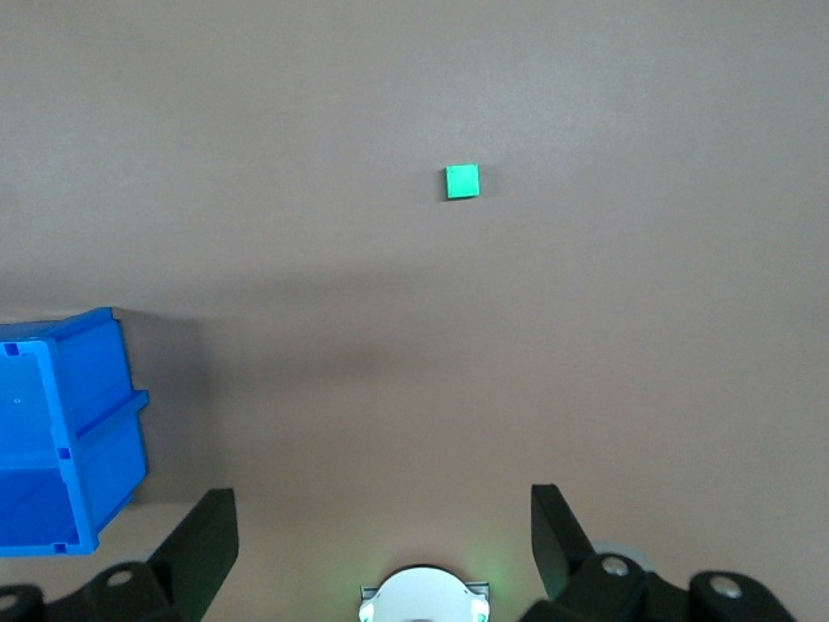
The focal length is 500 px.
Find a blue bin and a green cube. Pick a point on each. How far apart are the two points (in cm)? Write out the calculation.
Blue bin: pixel (73, 463), depth: about 52.3 cm
Green cube: pixel (461, 175), depth: about 55.5 cm
Difference across the image: about 51.6 cm
Depth difference = 55.5 - 52.3 = 3.2 cm
Straight-line distance = sqrt(difference across the image^2 + depth difference^2) = sqrt(51.6^2 + 3.2^2) = 51.7 cm
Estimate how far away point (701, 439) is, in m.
0.658
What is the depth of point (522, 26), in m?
0.542
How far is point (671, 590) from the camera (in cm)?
10.4
